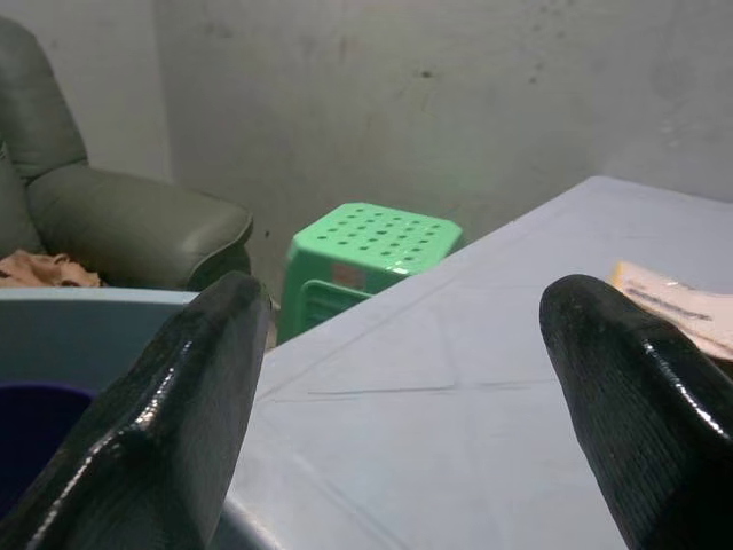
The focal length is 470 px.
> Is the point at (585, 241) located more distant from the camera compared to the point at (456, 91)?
No.
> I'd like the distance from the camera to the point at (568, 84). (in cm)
~79.9 centimetres.
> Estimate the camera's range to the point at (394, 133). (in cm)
~95.7 centimetres.
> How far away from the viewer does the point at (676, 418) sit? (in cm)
~6.0 centimetres.
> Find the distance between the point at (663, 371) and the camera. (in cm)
~6.4 centimetres.
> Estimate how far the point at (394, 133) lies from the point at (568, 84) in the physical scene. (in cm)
~33.6 centimetres.
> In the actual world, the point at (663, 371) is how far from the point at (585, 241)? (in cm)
~46.0 centimetres.
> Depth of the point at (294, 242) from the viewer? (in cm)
~78.0 centimetres.
